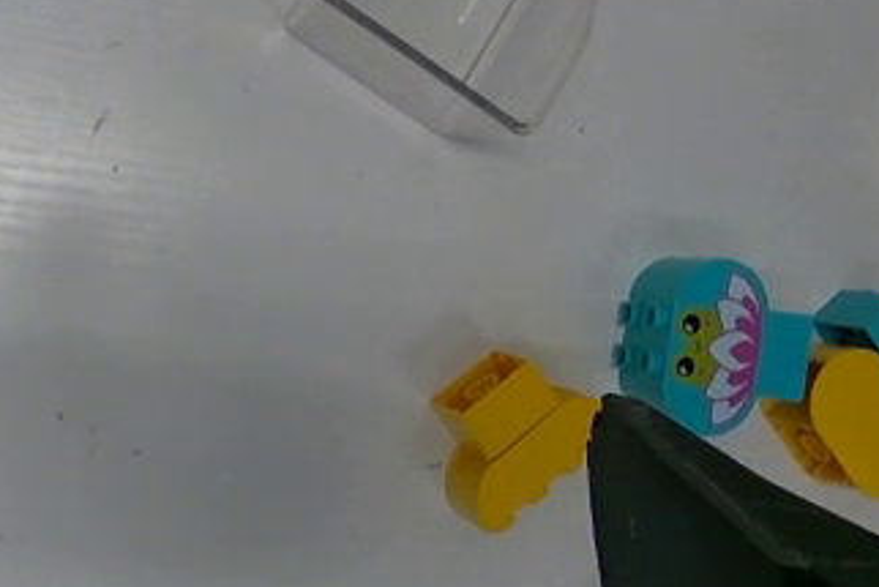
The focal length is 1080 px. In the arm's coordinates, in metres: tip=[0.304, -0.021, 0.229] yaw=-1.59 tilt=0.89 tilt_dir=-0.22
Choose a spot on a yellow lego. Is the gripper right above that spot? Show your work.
Yellow lego: at (525, 427)
Where the gripper would land: (134, 335)
Error right in the image ≈ 0.129 m
Error up in the image ≈ -0.031 m
Image right, in the arm's axes = (cos(yaw), sin(yaw)) = (cos(-1.59), sin(-1.59)) = (-0.019, -1.000)
Image up, in the arm's axes = (-sin(yaw), cos(yaw)) = (1.000, -0.019)
Move = error right × image right + error up × image up = 0.129 × (-0.019, -1.000) + (-0.031) × (1.000, -0.019) = (-0.033, -0.128) m
Goal = tip + move = (0.304, -0.021) + (-0.033, -0.128) = (0.271, -0.149) m
Length of the move = √((-0.033)² + (-0.128)²) = 0.132 m
Lined up (within 0.02 m)? 0.132 ≥ 0.02, so no
